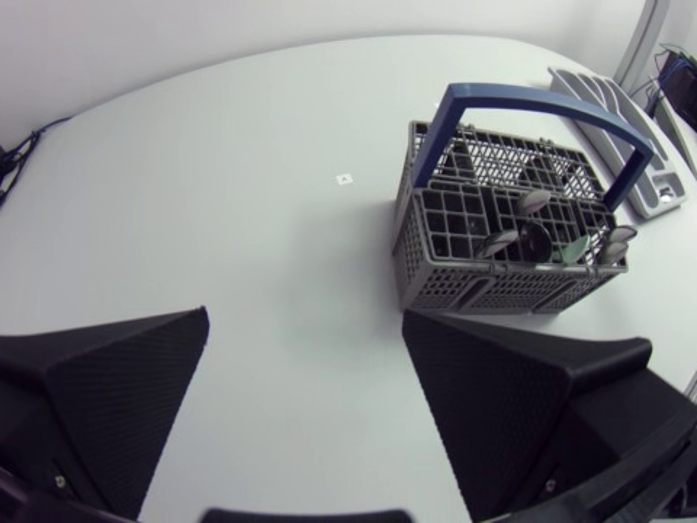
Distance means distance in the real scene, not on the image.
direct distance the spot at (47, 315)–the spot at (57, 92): 18.5 inches.
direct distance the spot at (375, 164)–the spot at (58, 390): 16.3 inches.
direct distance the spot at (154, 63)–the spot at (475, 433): 27.8 inches.
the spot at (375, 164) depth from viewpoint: 16.3 inches.
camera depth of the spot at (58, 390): 1.5 inches.
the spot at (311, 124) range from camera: 17.5 inches.
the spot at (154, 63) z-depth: 18.5 inches.
